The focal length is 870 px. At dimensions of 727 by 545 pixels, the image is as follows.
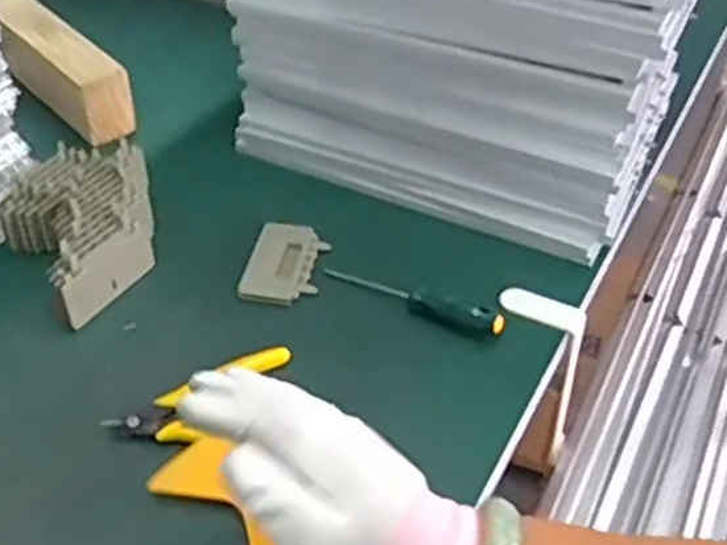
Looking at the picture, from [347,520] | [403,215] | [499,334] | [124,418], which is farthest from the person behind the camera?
[403,215]

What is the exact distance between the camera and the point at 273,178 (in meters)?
0.779

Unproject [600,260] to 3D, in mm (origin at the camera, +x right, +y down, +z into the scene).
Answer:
(185, -10, 679)

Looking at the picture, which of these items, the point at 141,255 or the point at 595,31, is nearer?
the point at 595,31

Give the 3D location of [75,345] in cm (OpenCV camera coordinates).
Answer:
(-20.1, 5.0, 61.9)

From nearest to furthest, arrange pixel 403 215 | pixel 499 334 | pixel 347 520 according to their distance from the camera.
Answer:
1. pixel 347 520
2. pixel 499 334
3. pixel 403 215

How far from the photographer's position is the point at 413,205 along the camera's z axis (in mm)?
739

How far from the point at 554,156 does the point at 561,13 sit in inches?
4.32

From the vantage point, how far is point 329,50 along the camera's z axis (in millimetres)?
701

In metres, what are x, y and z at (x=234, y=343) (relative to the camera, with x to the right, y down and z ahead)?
(-0.092, 0.050, 0.628)

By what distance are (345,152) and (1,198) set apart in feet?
0.910

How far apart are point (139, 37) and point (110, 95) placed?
331mm

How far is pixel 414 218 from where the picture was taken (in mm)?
737

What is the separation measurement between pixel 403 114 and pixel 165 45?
50.4 cm

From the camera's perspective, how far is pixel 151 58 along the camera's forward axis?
1.096 meters

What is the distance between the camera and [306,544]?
0.375 m

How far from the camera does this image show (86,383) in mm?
601

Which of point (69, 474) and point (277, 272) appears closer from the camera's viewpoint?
point (69, 474)

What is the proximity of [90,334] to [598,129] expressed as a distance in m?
0.394

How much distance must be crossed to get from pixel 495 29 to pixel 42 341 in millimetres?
391

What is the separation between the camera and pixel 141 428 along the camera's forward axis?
557 mm

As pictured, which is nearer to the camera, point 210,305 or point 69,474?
point 69,474

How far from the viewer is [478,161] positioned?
688mm
